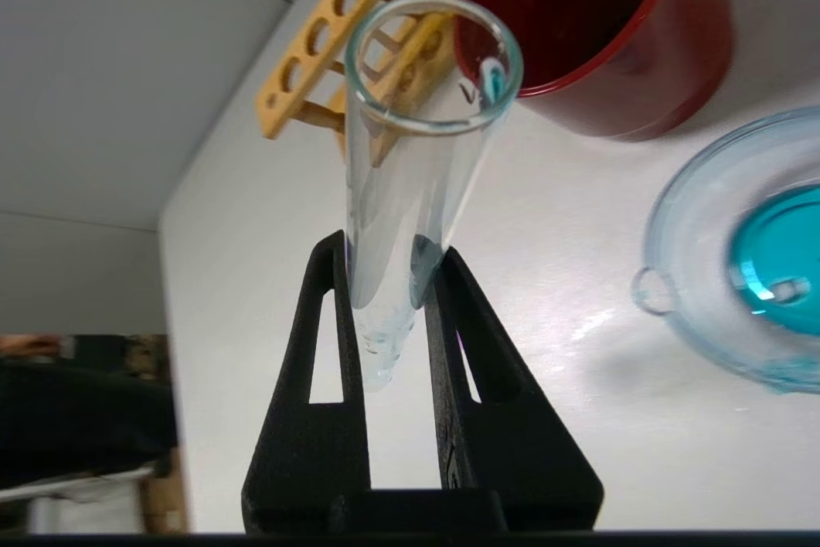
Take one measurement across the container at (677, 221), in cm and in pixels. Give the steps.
True size ~ 9.8 cm
Opposite edges: (740, 127), (740, 374)
Apparent size = 374 - 127 = 247 px
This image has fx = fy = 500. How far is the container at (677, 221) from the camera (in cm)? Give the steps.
Distance from the camera = focal length * true size / apparent size = 500 * 9.8 / 247 = 19.8 cm
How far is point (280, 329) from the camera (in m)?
0.45
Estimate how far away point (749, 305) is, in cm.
19.4
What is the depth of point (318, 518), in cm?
6.8
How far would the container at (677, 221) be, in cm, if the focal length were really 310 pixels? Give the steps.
Distance from the camera = focal length * true size / apparent size = 310 * 9.8 / 247 = 12.3 cm
